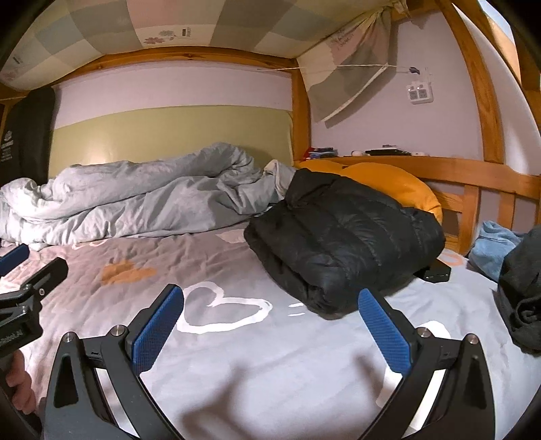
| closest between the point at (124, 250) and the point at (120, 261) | the point at (120, 261) |
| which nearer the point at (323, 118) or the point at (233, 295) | the point at (233, 295) |
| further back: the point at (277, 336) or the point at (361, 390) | the point at (277, 336) |
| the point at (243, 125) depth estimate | 40.9 inches |
